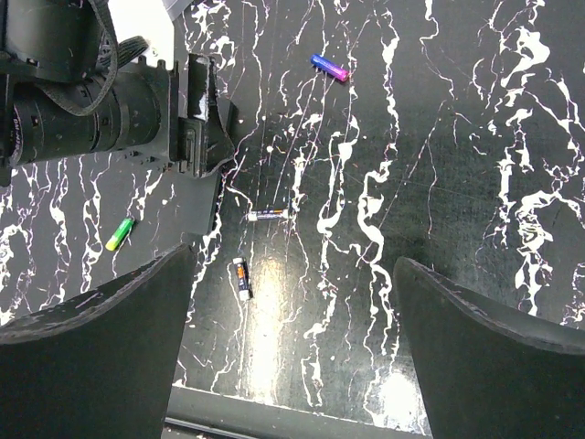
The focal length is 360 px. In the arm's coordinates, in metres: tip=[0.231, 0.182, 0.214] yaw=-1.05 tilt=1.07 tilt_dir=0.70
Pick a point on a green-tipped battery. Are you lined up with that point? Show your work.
Green-tipped battery: pixel (124, 228)
Where the gripper would land if it went straight down: (361, 278)
Error right in the picture ≈ -0.264 m
Error up in the picture ≈ 0.059 m
Picture right, in the arm's axes = (cos(yaw), sin(yaw)) = (cos(-1.05), sin(-1.05)) = (0.498, -0.867)
Picture up, in the arm's axes = (-sin(yaw), cos(yaw)) = (0.867, 0.498)
Move = error right × picture right + error up × picture up = -0.264 × (0.498, -0.867) + 0.059 × (0.867, 0.498) = (-0.080, 0.258) m
New position = tip + move = (0.231, 0.182) + (-0.080, 0.258) = (0.151, 0.440) m
Distance to move = √((-0.080)² + 0.258²) = 0.270 m
Lined up (within 0.02 m)? 0.270 ≥ 0.02, so no
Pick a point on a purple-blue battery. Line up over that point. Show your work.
Purple-blue battery: pixel (317, 59)
Where the gripper would land if it went straight down: (361, 278)
Error right in the picture ≈ -0.033 m
Error up in the picture ≈ 0.223 m
Picture right, in the arm's axes = (cos(yaw), sin(yaw)) = (cos(-1.05), sin(-1.05)) = (0.498, -0.867)
Picture up, in the arm's axes = (-sin(yaw), cos(yaw)) = (0.867, 0.498)
Move = error right × picture right + error up × picture up = -0.033 × (0.498, -0.867) + 0.223 × (0.867, 0.498) = (0.177, 0.140) m
New position = tip + move = (0.231, 0.182) + (0.177, 0.140) = (0.408, 0.322) m
Distance to move = √(0.177² + 0.140²) = 0.226 m
Lined up to begin with (within 0.02 m)? 0.226 ≥ 0.02, so no
